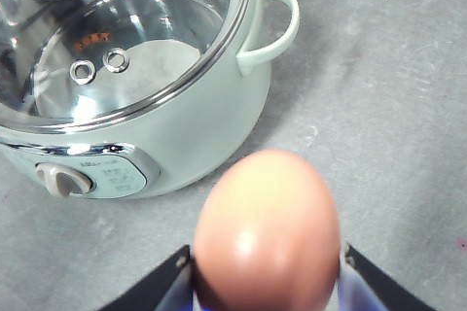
If pixel size alone were used to judge real size, would that method underestimate or overestimate the lid relative to the egg at (269, 236)?
=> underestimate
Zoomed in at the top of this image and scrolling down, which of the lid or the knob comes into view first?
=> the lid
If an outpainting tool extended the scene outward past the knob, away from the pot handle, which border would grow, left or right?
=> left
If the pot handle got shoved away from the knob, would it move to the right from the camera's view?
=> yes
If the camera focused exactly on the egg at (269, 236), would the knob be blurred because it lies in front of the focus or behind the focus?
=> behind the focus
With x increasing rightward, is the step dx from the lid to the image centre positive?
=> yes
